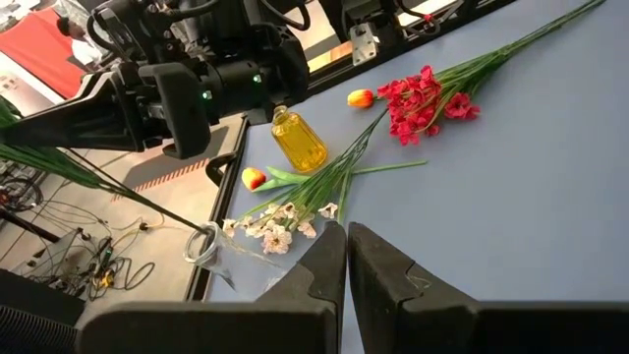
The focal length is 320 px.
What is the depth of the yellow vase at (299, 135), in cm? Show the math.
Actual size ≈ 5.5 cm
Edges: (282, 148), (309, 128)
Size in the image = √((309 − 282)² + (148 − 128)²) = 34 px
Distance = focal length × actual size ÷ size in the image = 320 × 5.5 ÷ 34 = 51.8 cm
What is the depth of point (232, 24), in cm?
29.5
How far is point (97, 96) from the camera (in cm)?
22.3
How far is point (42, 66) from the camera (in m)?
4.115
